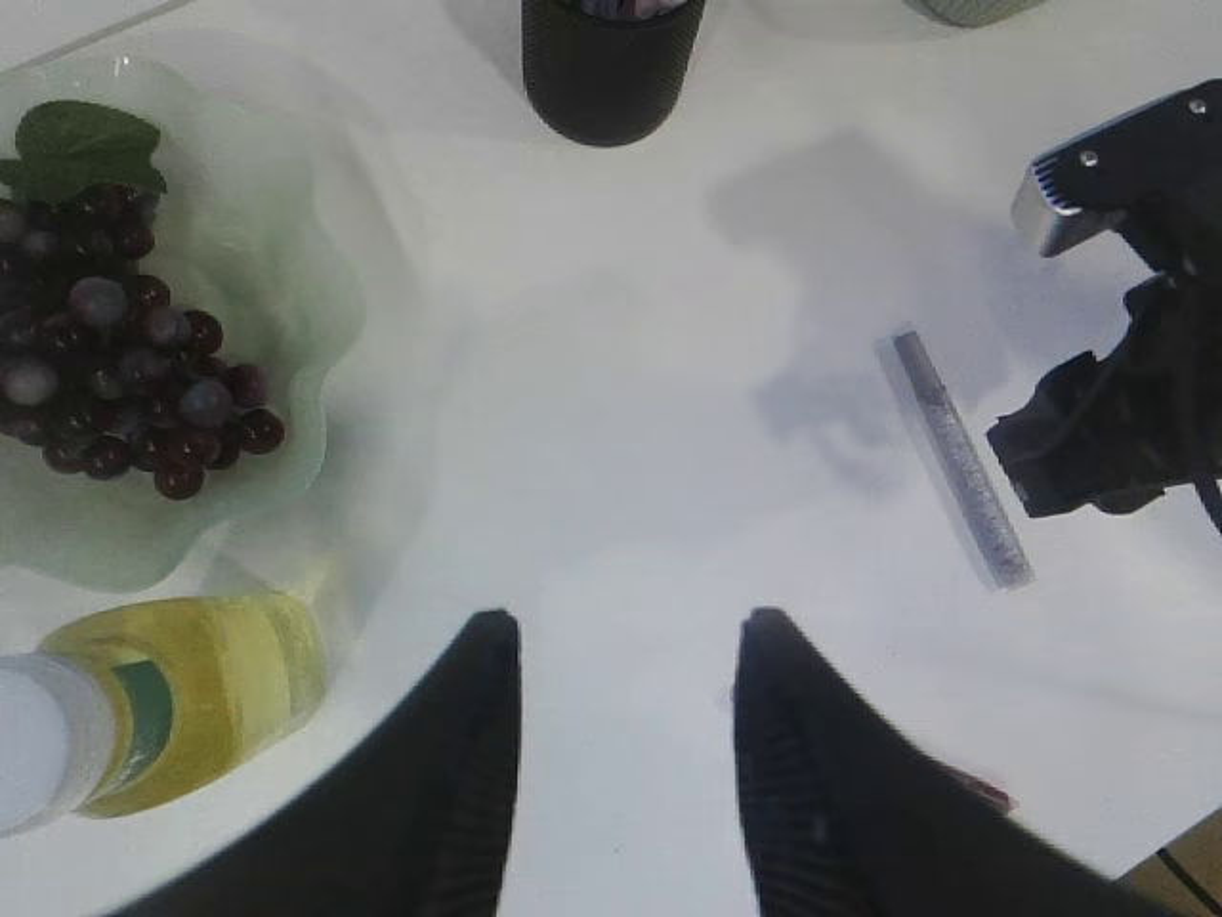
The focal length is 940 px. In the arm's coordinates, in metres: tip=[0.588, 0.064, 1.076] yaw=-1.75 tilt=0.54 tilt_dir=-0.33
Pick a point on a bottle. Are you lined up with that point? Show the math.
Bottle: at (142, 702)
Where the gripper would land: (559, 607)
Offset right in the picture ≈ -0.114 m
Offset up in the picture ≈ -0.021 m
Picture right, in the arm's axes = (cos(yaw), sin(yaw)) = (cos(-1.75), sin(-1.75)) = (-0.178, -0.984)
Picture up, in the arm's axes = (-sin(yaw), cos(yaw)) = (0.984, -0.178)
Move = offset right * picture right + offset up * picture up = -0.114 * (-0.178, -0.984) + (-0.021) * (0.984, -0.178) = (0.000, 0.116) m
Target = tip + move = (0.588, 0.064) + (0.000, 0.116) = (0.588, 0.180) m
Distance to move = sqrt(0.000^2 + 0.116^2) = 0.116 m
Lined up (within 0.02 m)? 0.116 >= 0.02, so no
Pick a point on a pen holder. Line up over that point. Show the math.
Pen holder: at (604, 77)
Where the gripper would land: (559, 607)
Offset right in the picture ≈ 0.014 m
Offset up in the picture ≈ 0.226 m
Picture right, in the arm's axes = (cos(yaw), sin(yaw)) = (cos(-1.75), sin(-1.75)) = (-0.178, -0.984)
Picture up, in the arm's axes = (-sin(yaw), cos(yaw)) = (0.984, -0.178)
Move = offset right * picture right + offset up * picture up = 0.014 * (-0.178, -0.984) + 0.226 * (0.984, -0.178) = (0.220, -0.054) m
Target = tip + move = (0.588, 0.064) + (0.220, -0.054) = (0.808, 0.010) m
Distance to move = sqrt(0.220^2 + (-0.054)^2) = 0.227 m
Lined up before moving (within 0.02 m)? 0.227 >= 0.02, so no
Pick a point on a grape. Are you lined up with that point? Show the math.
Grape: at (96, 297)
Where the gripper would land: (559, 607)
Offset right in the picture ≈ -0.174 m
Offset up in the picture ≈ 0.114 m
Picture right, in the arm's axes = (cos(yaw), sin(yaw)) = (cos(-1.75), sin(-1.75)) = (-0.178, -0.984)
Picture up, in the arm's axes = (-sin(yaw), cos(yaw)) = (0.984, -0.178)
Move = offset right * picture right + offset up * picture up = -0.174 * (-0.178, -0.984) + 0.114 * (0.984, -0.178) = (0.143, 0.151) m
Target = tip + move = (0.588, 0.064) + (0.143, 0.151) = (0.731, 0.215) m
Distance to move = sqrt(0.143^2 + 0.151^2) = 0.208 m
Lined up (within 0.02 m)? 0.208 >= 0.02, so no
